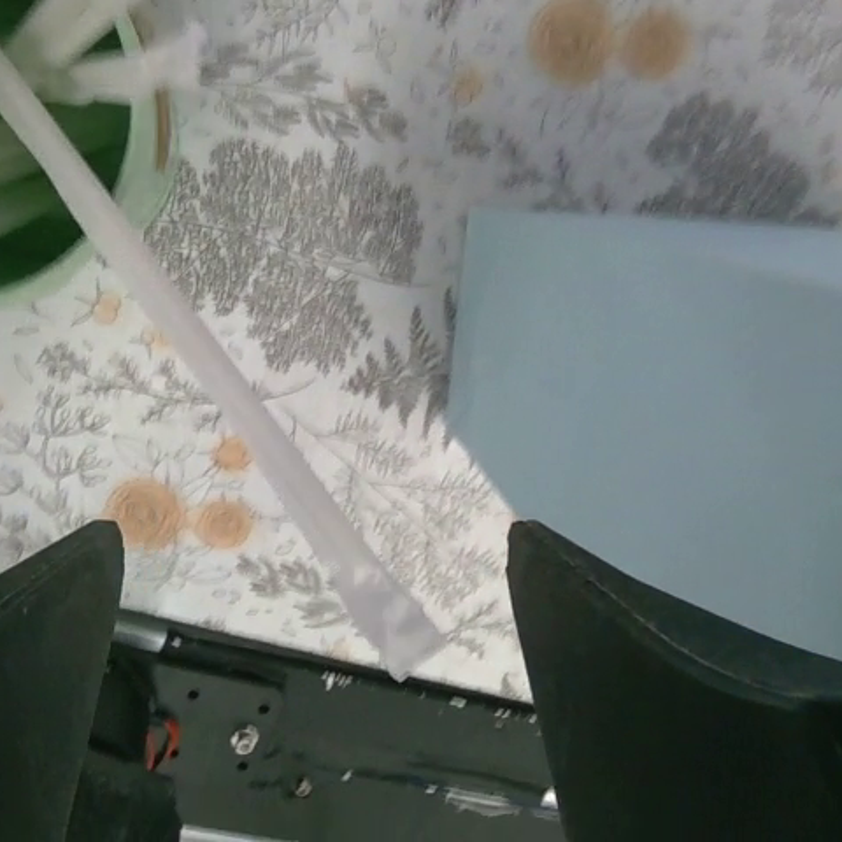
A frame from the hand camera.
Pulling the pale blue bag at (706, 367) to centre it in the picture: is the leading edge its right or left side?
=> left
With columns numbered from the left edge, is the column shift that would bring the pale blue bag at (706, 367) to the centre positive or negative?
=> negative
